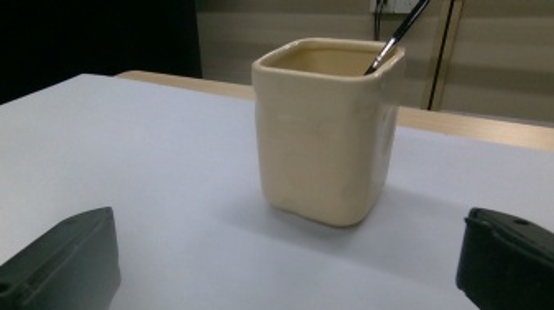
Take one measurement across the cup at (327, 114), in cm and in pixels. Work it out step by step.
True size ≈ 13.5 cm
Endpoints: (327, 38), (327, 223)
Size in the image = 223 - 38 = 185 px
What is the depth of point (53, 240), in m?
0.074
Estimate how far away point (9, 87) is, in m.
0.900
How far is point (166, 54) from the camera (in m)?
1.303
